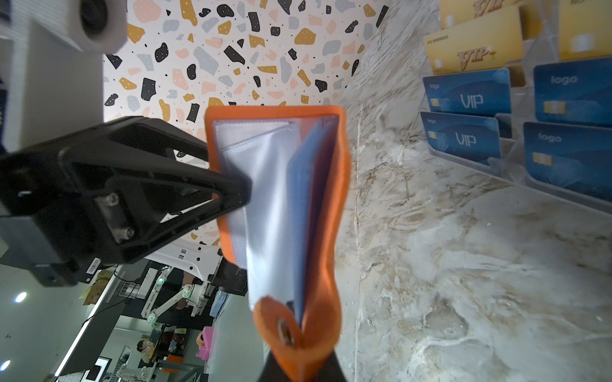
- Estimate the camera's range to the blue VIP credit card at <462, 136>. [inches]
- 8.1in
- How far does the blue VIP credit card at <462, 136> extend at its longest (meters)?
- 0.077m
